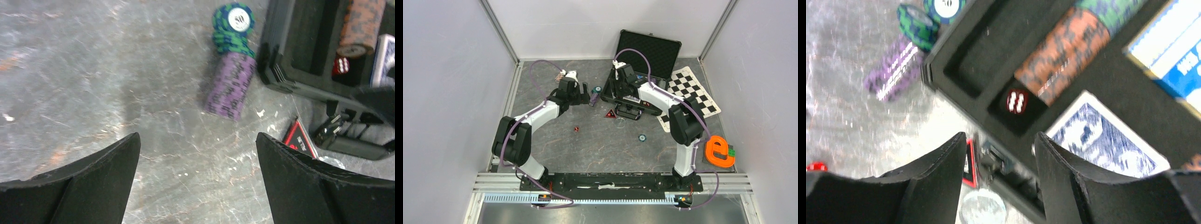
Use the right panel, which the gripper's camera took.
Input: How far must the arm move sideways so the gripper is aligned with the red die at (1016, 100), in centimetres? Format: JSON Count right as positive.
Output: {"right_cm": 1.4}
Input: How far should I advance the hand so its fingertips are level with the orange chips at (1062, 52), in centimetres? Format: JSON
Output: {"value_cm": 4.5}
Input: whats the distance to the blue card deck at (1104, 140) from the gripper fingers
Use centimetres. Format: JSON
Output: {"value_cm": 8.5}
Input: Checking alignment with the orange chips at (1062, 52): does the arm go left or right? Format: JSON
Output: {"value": "right"}
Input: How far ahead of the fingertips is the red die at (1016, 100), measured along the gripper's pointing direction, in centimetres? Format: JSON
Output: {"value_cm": 3.8}
